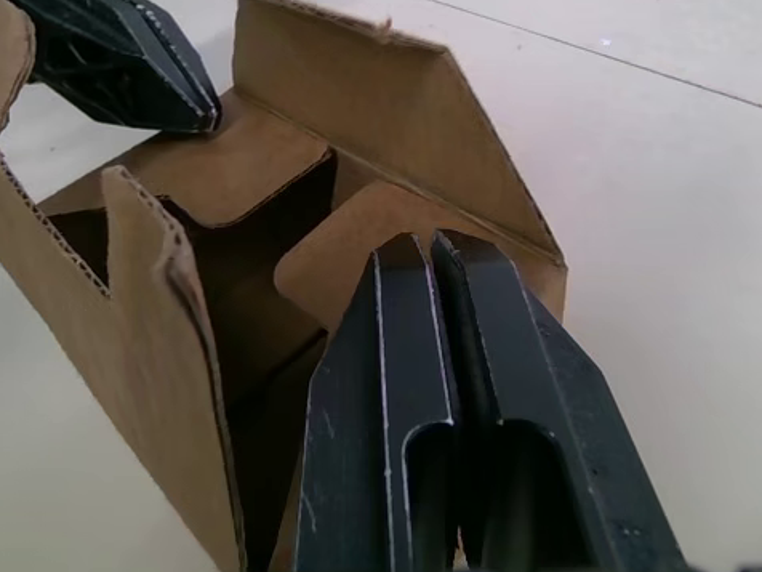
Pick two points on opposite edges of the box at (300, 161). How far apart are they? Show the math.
Physical size ~ 8.3 cm
Opposite edges: (54, 333), (452, 56)
Size in the image = sqrt((452 - 54)**2 + (333 - 56)**2) = 485 px
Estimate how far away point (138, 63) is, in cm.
15.0
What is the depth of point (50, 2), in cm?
14.9
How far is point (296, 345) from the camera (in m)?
0.128
